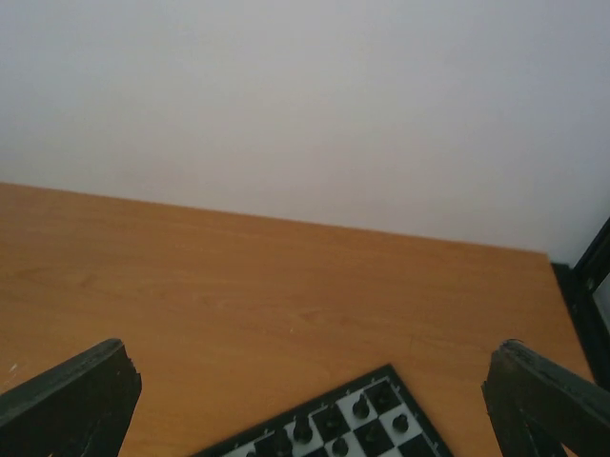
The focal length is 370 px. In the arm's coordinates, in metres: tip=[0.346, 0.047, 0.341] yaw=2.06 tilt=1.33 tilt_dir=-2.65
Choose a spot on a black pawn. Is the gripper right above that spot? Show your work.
Black pawn: pixel (360, 409)
Spot straight below the gripper: below the image
Error right in the image ≈ 0.055 m
Error up in the image ≈ 0.129 m
Image right, in the arm's axes = (cos(yaw), sin(yaw)) = (cos(2.06), sin(2.06)) = (-0.470, 0.883)
Image up, in the arm's axes = (-sin(yaw), cos(yaw)) = (-0.883, -0.470)
Move = error right · image right + error up · image up = 0.055 · (-0.470, 0.883) + 0.129 · (-0.883, -0.470) = (-0.140, -0.012) m
New position = tip + move = (0.346, 0.047) + (-0.140, -0.012) = (0.206, 0.035) m
Distance to move = √((-0.140)² + (-0.012)²) = 0.141 m
Lined up (within 0.02 m)? 0.141 ≥ 0.02, so no
